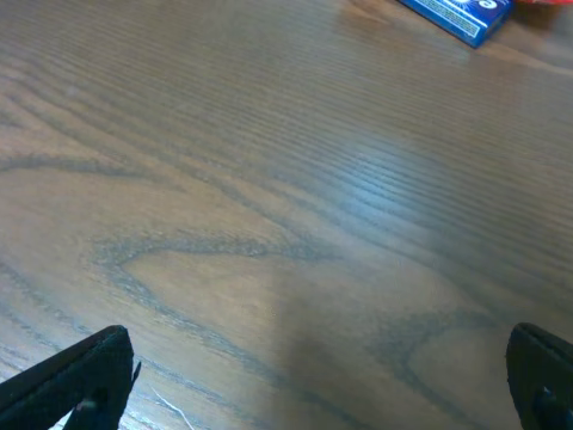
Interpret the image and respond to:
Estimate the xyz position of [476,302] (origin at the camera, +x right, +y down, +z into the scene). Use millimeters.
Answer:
(93, 43, 181)

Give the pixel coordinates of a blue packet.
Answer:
(454,14)

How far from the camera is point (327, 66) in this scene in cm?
24.9

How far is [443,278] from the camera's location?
187 millimetres

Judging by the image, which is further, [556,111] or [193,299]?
[556,111]

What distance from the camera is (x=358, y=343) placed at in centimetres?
17.4

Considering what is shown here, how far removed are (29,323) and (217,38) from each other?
7.70 inches

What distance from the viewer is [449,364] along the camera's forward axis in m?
0.169

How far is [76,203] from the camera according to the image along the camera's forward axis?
0.205 metres

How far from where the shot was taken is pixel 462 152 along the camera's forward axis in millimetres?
220

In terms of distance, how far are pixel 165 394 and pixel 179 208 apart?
0.287 feet

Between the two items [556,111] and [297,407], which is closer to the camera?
[297,407]

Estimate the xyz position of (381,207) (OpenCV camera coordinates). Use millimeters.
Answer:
(51, -4, 204)

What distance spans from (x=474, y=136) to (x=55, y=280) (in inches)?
9.34

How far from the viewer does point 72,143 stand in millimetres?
222

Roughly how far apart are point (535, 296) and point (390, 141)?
0.366 ft

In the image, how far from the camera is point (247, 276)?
188mm
